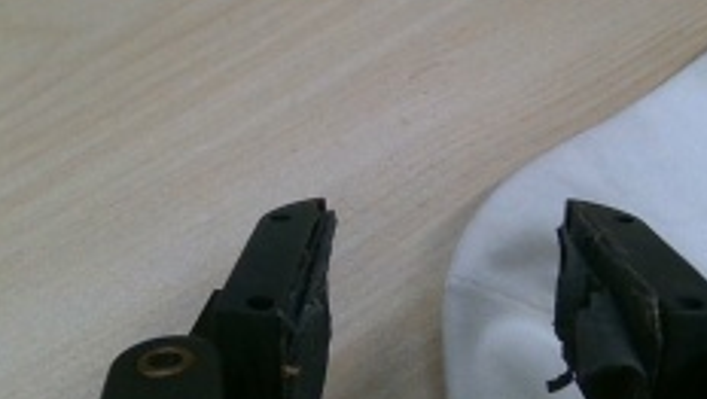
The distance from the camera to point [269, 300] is 75 millimetres.
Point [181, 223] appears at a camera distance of 136 millimetres.
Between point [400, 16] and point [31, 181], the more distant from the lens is point [400, 16].
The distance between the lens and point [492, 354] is 118 millimetres.
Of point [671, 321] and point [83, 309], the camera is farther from point [83, 309].
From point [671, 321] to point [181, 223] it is 97 millimetres.
